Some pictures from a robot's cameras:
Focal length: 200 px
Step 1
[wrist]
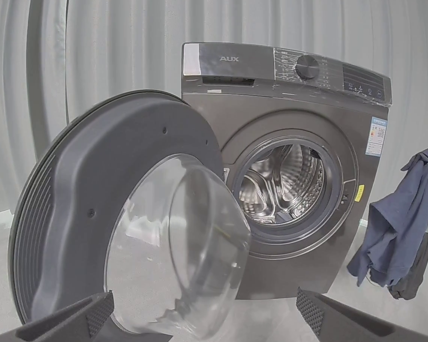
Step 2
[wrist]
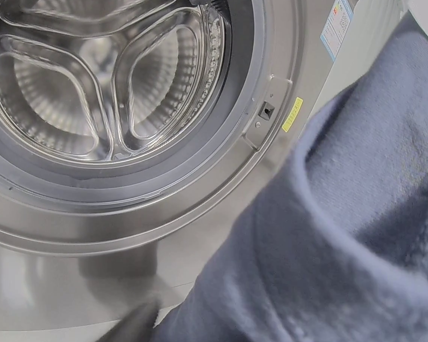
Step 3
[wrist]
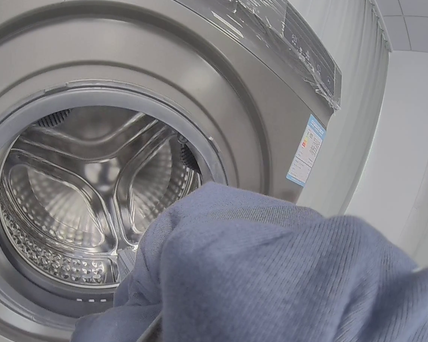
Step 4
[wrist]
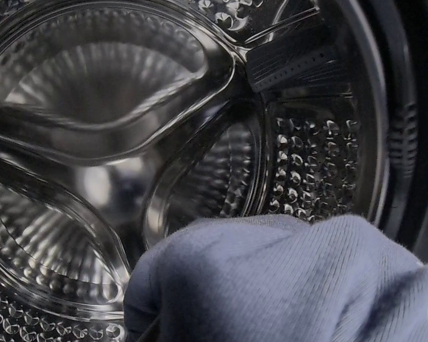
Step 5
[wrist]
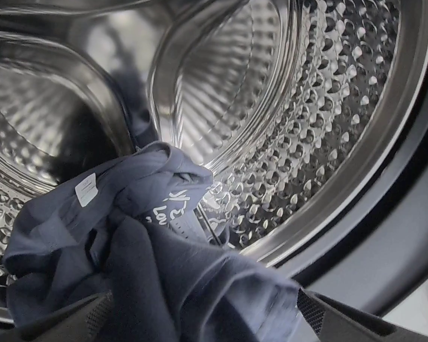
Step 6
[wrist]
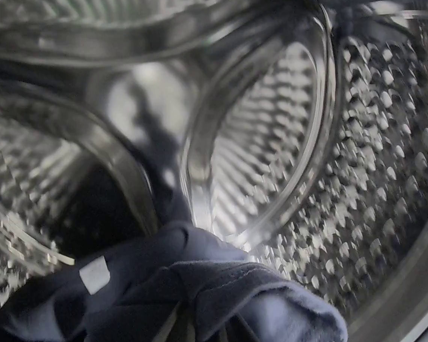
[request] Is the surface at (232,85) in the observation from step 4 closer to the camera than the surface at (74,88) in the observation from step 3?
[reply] no
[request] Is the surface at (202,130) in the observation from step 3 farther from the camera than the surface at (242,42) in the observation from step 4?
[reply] no
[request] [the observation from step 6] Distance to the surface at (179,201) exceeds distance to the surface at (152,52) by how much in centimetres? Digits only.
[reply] 5.4
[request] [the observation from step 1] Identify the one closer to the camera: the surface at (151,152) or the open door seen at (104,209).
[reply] open door seen at (104,209)
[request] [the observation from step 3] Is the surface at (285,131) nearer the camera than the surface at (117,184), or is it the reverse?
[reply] surface at (285,131)
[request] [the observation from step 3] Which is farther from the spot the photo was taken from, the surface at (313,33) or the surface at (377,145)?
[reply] surface at (377,145)
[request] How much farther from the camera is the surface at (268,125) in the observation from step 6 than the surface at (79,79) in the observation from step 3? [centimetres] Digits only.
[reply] 12.5
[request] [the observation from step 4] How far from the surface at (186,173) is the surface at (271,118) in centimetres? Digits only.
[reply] 16.7
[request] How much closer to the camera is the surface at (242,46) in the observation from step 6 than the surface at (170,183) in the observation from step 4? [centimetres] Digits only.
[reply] 7.0
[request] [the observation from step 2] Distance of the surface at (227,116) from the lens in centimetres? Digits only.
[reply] 23.1
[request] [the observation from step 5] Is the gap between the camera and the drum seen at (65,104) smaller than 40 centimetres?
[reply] yes
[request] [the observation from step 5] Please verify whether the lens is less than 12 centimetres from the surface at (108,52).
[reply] no
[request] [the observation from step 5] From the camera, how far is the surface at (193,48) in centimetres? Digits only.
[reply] 22.1
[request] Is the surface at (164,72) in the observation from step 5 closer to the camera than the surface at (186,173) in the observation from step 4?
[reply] yes
